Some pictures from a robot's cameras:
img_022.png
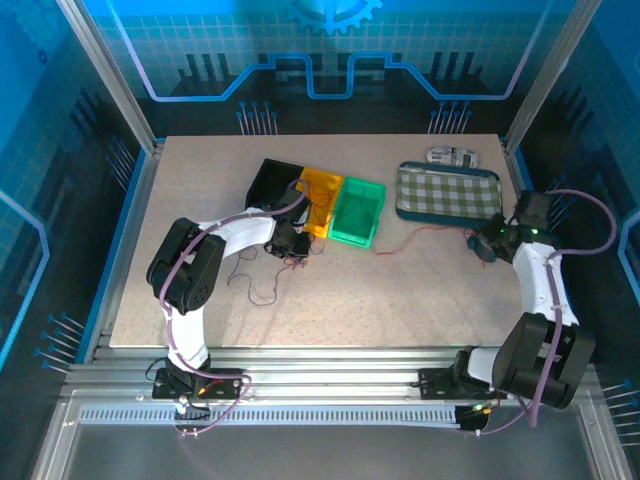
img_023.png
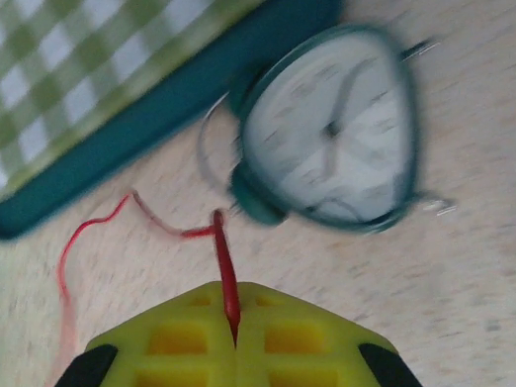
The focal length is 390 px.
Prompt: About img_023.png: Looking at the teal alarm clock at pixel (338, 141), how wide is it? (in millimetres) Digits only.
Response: 74

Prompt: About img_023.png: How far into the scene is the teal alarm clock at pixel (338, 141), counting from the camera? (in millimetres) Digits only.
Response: 166

